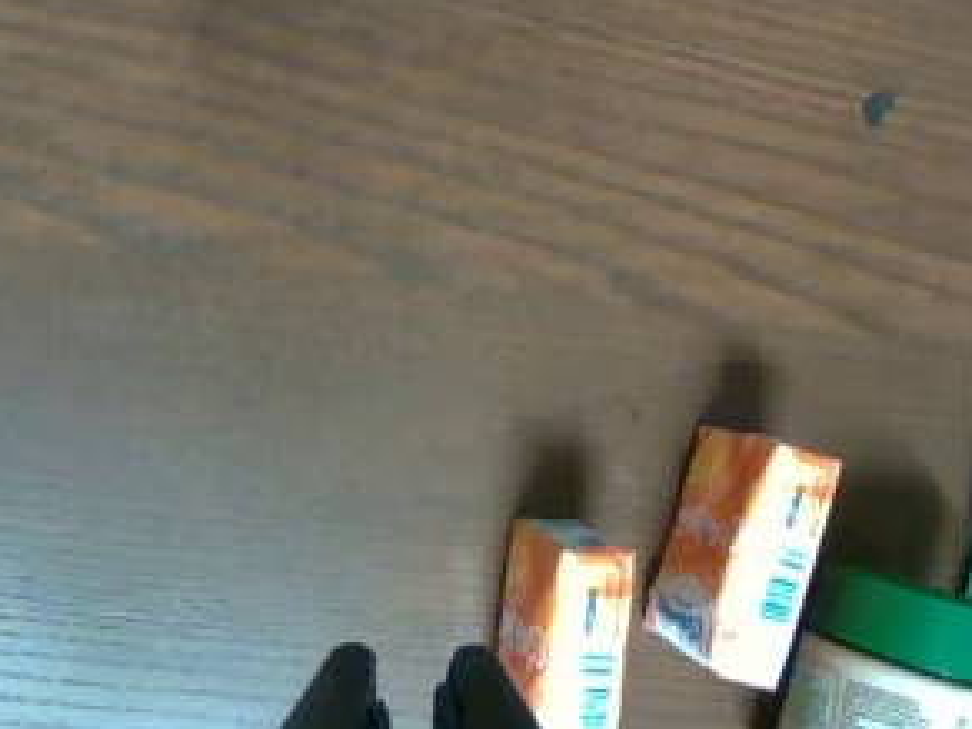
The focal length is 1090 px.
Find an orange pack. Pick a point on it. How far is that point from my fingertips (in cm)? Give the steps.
Where the fingertips would meet: at (389, 703), depth ≈ 9.5 cm
Orange pack: at (737, 567), depth ≈ 33.2 cm
Ahead = object depth - fingertip depth = 33.2 - 9.5 = 23.7 cm
Right of the fingertips ≈ 10.4 cm
Down from the fingertips ≈ 4.2 cm
Distance = √(ahead² + right² + down²) = √(23.7² + 10.4² + 4.2²) = 26.2 cm
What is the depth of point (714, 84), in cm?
38.2
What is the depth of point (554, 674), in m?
0.319
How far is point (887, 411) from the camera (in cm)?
40.1
